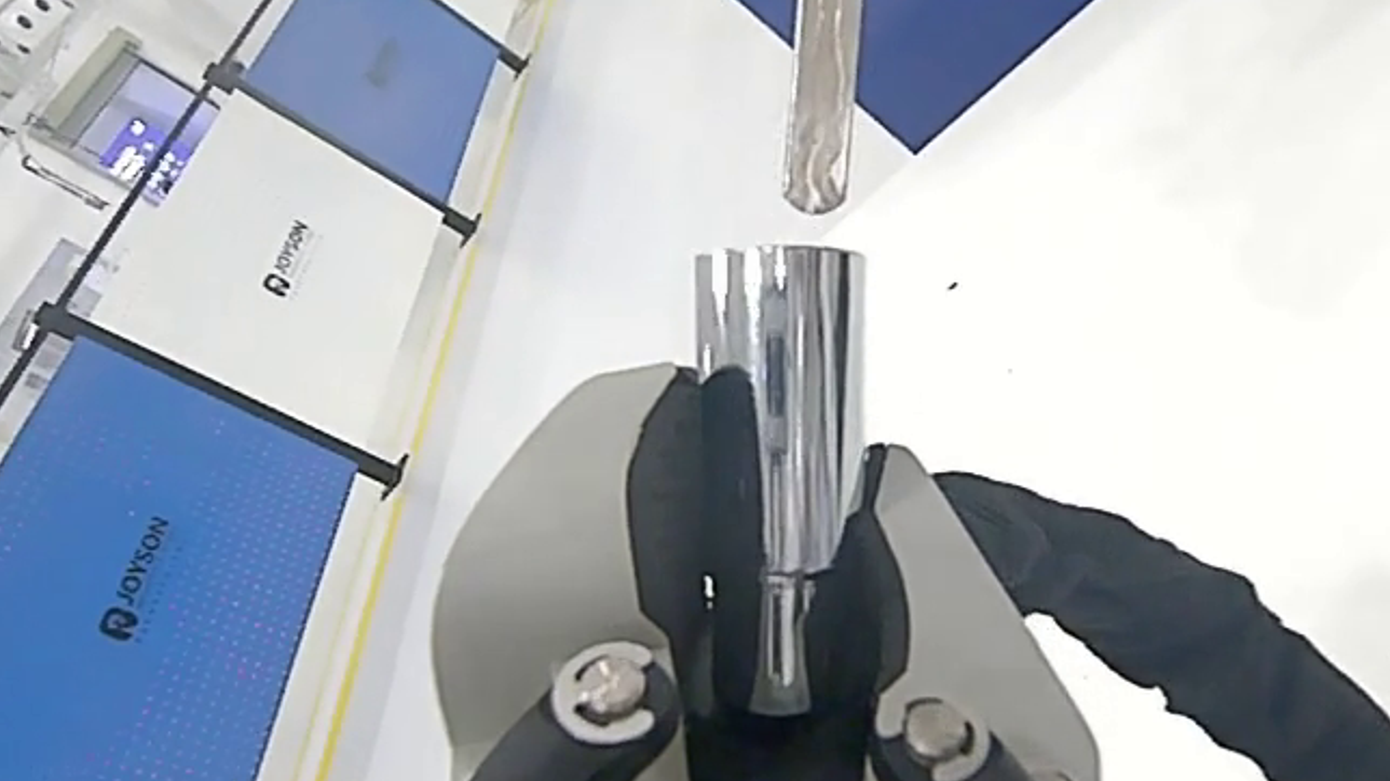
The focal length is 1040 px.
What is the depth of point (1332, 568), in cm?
33.7
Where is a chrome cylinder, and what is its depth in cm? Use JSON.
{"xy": [780, 316], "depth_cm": 11.1}
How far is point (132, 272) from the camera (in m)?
3.31
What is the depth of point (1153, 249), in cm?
47.3
